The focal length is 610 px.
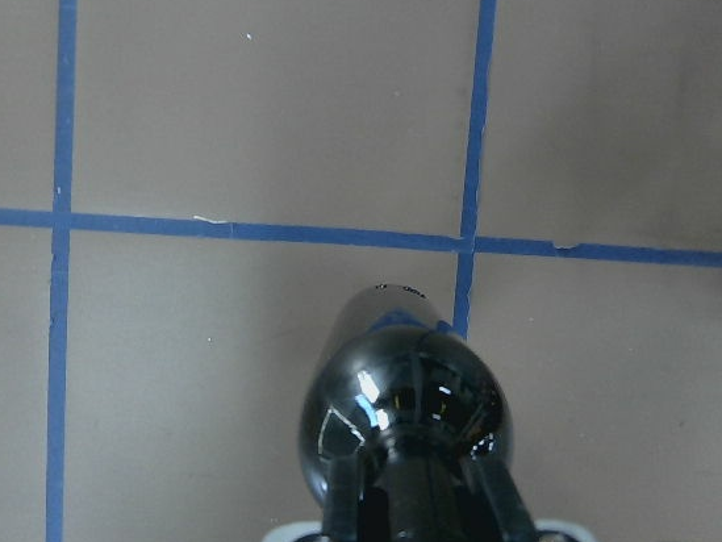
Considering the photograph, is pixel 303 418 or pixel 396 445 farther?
pixel 303 418

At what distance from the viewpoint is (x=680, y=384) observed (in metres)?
0.39

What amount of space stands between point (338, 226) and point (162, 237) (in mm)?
105

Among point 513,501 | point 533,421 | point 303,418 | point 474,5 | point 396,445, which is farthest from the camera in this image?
point 533,421

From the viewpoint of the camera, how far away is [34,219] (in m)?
0.36

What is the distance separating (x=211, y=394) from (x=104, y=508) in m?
0.10

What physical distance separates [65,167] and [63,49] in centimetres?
6.7

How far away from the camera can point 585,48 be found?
0.37m

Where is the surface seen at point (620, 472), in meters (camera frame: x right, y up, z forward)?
(0.169, -0.132, 0.394)

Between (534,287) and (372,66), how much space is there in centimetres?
16.7

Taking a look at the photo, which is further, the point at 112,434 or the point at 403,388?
the point at 112,434

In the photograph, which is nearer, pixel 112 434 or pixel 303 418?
pixel 303 418

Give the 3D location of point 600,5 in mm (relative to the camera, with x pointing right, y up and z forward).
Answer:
(145, 160, 366)

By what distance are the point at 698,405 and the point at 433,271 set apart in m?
0.20

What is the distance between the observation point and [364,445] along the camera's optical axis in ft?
0.60

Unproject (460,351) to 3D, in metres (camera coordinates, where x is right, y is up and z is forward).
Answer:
(0.034, -0.028, 0.207)

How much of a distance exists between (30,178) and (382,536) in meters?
0.32

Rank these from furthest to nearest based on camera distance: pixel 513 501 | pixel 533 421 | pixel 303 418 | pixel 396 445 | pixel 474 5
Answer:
pixel 533 421
pixel 474 5
pixel 303 418
pixel 396 445
pixel 513 501

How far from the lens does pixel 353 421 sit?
0.19m

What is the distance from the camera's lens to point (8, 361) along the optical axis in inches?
14.40

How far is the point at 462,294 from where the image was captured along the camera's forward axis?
1.237ft

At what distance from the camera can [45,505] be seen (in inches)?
14.76

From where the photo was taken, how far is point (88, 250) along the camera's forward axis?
14.27 inches
